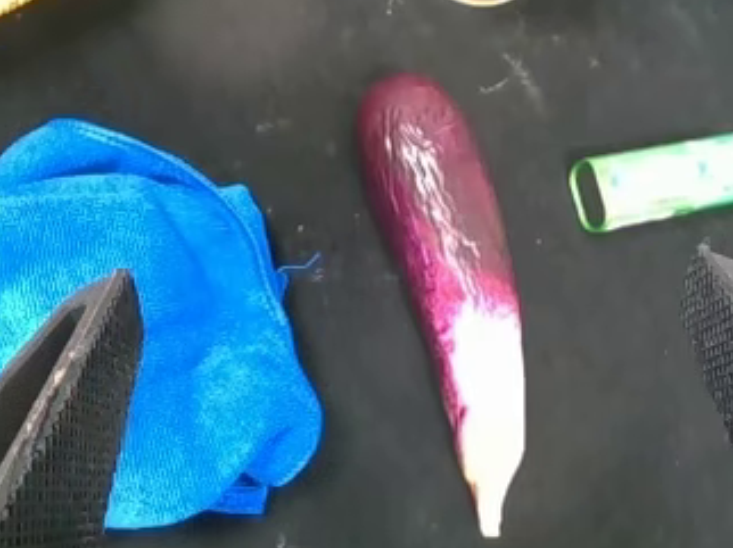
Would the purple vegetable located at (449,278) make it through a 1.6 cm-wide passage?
no
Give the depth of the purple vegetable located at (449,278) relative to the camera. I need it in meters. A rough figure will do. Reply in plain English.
The estimated depth of the purple vegetable located at (449,278) from the camera is 0.26 m.
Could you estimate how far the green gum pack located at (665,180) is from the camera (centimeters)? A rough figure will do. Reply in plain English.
The green gum pack located at (665,180) sits 31 cm from the camera.
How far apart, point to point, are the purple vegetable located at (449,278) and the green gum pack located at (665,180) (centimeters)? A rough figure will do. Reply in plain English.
Measured in 3D, the distance from the purple vegetable located at (449,278) to the green gum pack located at (665,180) is 12 cm.
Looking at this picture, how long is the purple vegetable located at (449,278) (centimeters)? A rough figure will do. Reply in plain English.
Along its longest axis, the purple vegetable located at (449,278) measures 15 cm.
